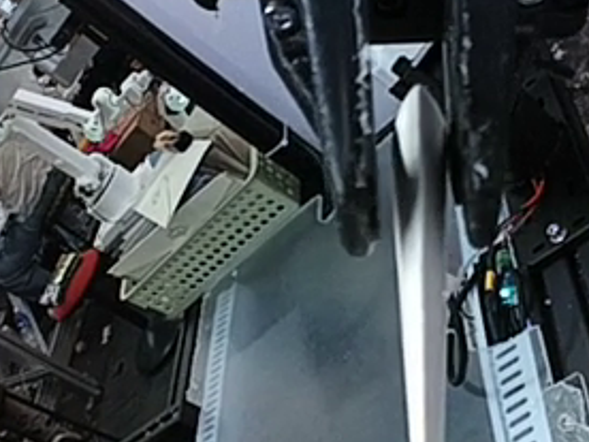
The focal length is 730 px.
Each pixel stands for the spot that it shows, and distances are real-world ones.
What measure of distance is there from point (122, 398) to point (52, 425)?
437mm

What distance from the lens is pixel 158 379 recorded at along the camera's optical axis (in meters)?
2.880

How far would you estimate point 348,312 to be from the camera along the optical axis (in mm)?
653

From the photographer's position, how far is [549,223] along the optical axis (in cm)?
49.2

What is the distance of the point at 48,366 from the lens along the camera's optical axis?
3.390m

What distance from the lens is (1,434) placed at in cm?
253.5

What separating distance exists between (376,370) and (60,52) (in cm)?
60.2

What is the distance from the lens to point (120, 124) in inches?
49.69

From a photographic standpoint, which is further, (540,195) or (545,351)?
(540,195)

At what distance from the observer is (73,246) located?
3.369 metres

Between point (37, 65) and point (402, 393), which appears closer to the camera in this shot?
point (402, 393)

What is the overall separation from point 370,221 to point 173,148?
830 mm

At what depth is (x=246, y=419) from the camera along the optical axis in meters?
0.698

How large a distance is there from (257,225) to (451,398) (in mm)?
406

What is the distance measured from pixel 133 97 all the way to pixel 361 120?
1.181 metres

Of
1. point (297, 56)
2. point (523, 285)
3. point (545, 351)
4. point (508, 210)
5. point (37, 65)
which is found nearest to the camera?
point (297, 56)

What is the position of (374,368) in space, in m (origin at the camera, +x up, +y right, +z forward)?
(-0.119, 0.063, 0.580)

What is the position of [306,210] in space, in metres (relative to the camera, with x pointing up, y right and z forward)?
(0.012, 0.014, 0.833)

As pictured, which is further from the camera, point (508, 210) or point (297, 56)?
point (508, 210)

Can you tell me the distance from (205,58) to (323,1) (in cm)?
67.8

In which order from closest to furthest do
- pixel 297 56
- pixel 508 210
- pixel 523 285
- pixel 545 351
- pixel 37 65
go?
pixel 297 56 < pixel 545 351 < pixel 523 285 < pixel 508 210 < pixel 37 65

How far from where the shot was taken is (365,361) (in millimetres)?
594

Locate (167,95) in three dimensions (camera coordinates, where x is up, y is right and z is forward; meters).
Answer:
(0.202, -0.211, 1.181)
